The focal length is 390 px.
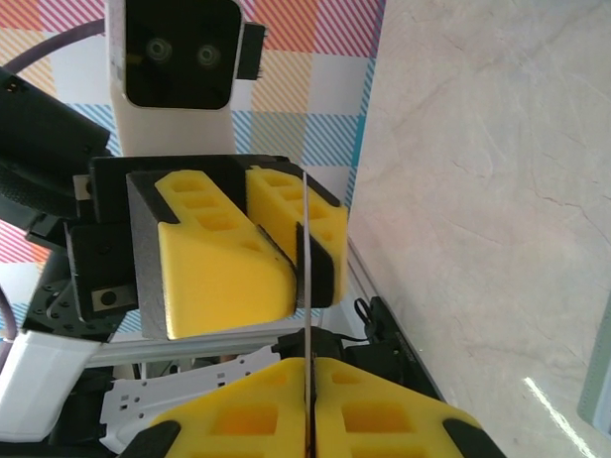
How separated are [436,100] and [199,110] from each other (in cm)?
30.2

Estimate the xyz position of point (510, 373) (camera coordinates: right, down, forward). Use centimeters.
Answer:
(15.9, 11.2, 30.1)

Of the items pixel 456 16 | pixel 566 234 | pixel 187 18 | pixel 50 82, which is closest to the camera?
pixel 187 18

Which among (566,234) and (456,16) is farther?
(456,16)

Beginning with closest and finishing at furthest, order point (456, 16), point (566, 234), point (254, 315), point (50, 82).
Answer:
point (254, 315) < point (566, 234) < point (456, 16) < point (50, 82)

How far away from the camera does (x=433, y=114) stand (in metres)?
0.397

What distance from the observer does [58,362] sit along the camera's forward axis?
293 millimetres

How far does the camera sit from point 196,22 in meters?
0.138

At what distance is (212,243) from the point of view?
0.334 feet

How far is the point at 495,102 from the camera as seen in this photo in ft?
1.017

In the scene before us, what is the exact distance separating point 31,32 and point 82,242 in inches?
19.15

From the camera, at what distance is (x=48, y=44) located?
0.475 metres

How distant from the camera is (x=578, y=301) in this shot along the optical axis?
243 millimetres

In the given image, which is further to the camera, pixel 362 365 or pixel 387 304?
pixel 387 304

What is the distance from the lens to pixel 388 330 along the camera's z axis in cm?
49.2

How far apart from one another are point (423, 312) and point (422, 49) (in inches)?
11.21

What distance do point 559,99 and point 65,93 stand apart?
0.554 metres

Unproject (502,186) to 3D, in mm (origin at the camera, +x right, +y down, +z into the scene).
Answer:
(154, -33, 305)

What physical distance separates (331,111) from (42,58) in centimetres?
39.5

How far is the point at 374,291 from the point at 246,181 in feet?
1.436

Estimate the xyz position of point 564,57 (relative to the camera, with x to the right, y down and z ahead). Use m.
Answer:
(0.166, -0.110, 0.248)

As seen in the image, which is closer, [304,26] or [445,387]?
[445,387]

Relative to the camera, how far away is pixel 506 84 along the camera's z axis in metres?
0.298
